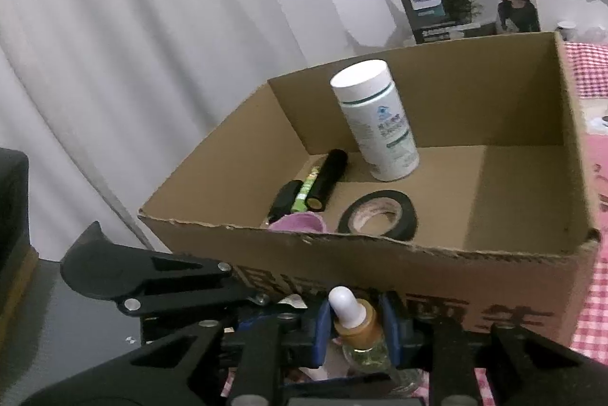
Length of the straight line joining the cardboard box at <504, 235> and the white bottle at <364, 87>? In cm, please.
approx 17.0 centimeters
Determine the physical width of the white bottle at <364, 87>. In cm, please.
Looks like 5.2 centimeters.
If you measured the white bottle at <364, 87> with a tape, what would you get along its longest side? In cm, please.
It comes to about 12.0 centimeters.
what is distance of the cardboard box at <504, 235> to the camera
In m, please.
It's about 0.269 meters away.
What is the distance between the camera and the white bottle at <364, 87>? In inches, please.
11.4 inches from the camera.
